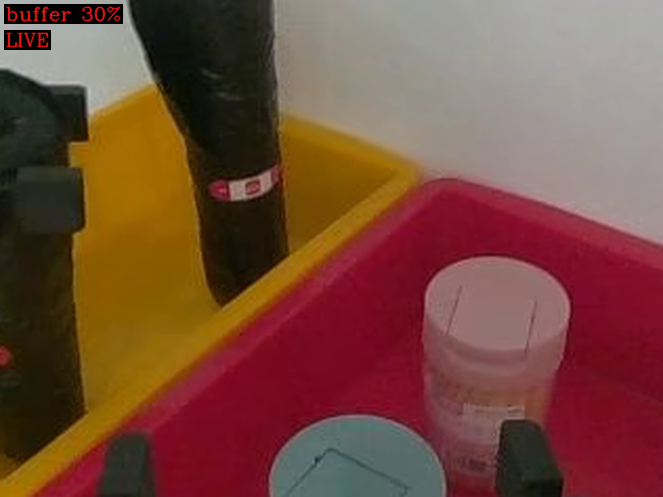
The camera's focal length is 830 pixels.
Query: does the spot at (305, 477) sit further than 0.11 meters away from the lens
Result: Yes
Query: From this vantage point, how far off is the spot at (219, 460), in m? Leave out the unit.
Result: 0.29
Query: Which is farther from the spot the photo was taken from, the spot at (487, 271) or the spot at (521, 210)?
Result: spot at (521, 210)
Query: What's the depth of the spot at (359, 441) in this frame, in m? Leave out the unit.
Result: 0.23
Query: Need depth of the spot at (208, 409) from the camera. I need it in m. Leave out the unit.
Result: 0.27
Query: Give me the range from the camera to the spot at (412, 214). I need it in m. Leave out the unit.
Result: 0.35
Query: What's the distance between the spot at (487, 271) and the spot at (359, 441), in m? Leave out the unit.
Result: 0.09
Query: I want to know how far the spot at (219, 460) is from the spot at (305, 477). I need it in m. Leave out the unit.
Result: 0.07
